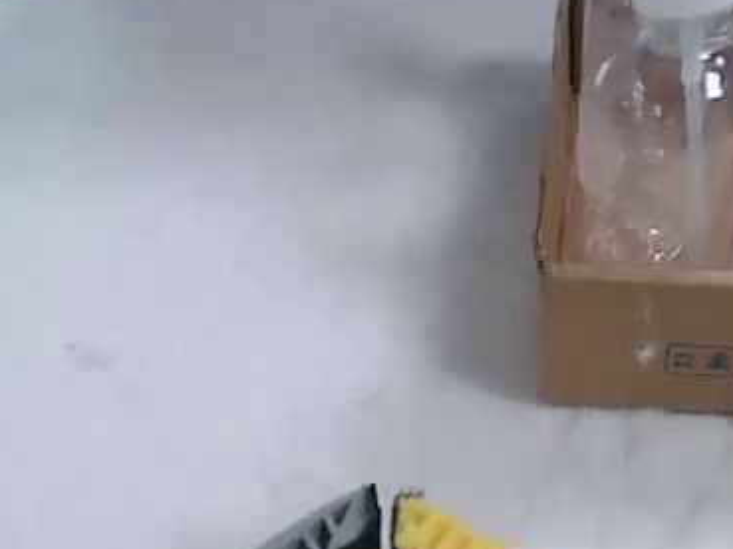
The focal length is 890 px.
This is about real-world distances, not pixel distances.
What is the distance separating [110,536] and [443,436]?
109 mm

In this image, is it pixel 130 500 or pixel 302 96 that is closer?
pixel 130 500

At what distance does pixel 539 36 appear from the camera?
1.410ft

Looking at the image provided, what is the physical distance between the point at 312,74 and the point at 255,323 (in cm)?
15.8

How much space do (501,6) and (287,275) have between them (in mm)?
195

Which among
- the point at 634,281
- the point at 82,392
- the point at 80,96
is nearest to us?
the point at 634,281

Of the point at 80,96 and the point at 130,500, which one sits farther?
the point at 80,96

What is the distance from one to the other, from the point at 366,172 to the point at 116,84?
15.8cm

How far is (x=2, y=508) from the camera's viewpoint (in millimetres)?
301

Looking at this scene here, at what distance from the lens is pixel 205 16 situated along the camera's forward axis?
499mm

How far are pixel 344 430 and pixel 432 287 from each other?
0.216 feet

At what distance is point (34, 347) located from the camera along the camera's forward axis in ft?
1.15

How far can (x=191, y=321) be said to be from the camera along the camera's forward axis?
0.34 m

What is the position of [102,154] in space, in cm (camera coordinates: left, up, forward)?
(12.0, 5.4, 42.7)

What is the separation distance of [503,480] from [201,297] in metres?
0.14

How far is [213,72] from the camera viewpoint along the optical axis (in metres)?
0.46

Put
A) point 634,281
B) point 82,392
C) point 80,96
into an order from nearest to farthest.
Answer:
point 634,281
point 82,392
point 80,96

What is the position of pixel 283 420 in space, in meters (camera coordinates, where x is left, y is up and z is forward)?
(0.028, -0.049, 0.303)

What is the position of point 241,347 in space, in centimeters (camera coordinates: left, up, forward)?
(4.5, -2.6, 32.9)

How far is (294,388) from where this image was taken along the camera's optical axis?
31.1cm

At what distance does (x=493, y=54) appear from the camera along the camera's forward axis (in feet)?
1.40

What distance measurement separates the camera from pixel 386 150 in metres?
0.39
